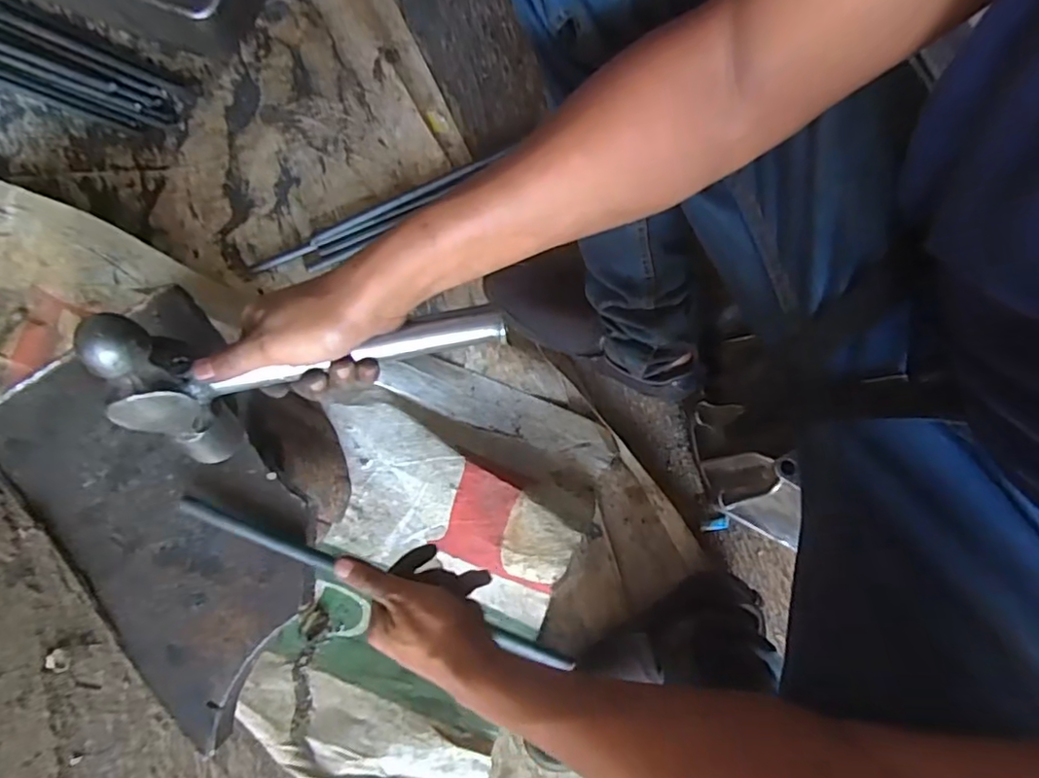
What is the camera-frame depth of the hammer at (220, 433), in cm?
39.2
